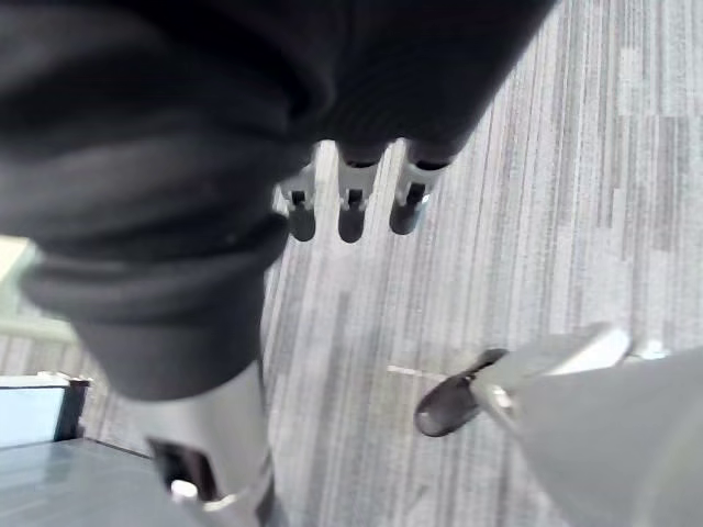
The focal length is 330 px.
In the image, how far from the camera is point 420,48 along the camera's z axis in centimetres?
4.5

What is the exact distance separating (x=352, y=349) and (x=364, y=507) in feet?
0.85

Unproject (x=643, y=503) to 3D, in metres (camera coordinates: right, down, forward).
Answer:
(0.125, 0.095, 0.133)

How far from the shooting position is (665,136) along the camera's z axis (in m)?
0.55

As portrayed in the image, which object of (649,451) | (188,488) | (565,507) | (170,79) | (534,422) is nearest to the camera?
(170,79)

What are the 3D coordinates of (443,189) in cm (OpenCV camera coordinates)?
(19.2, -16.4, 63.3)

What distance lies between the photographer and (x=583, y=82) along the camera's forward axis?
1.971ft

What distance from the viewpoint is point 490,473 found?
0.51m

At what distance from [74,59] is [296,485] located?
2.274 ft

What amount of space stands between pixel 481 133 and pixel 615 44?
0.28 m

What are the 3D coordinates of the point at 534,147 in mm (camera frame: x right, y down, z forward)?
(348, -231, 601)

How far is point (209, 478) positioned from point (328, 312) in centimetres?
57.9

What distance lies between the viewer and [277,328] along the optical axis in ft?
2.20

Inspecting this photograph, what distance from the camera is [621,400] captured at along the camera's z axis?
0.16 meters

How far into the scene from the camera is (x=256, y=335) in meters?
0.07

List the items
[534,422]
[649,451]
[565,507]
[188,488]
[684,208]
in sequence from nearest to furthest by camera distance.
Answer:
[188,488] < [649,451] < [565,507] < [534,422] < [684,208]

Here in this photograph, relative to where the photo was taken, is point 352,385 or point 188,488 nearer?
point 188,488

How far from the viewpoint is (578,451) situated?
176mm

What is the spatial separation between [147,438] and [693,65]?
2.959 feet

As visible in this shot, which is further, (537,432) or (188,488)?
(537,432)

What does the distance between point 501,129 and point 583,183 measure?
0.574 ft

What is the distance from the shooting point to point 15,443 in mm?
623

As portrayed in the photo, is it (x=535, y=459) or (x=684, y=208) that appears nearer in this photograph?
(x=535, y=459)
